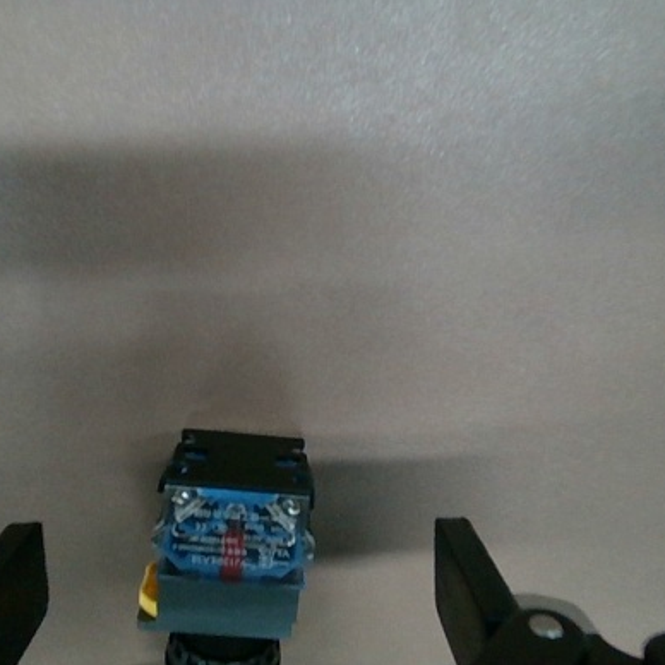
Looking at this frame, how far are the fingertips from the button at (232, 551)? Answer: approximately 1.0 inches
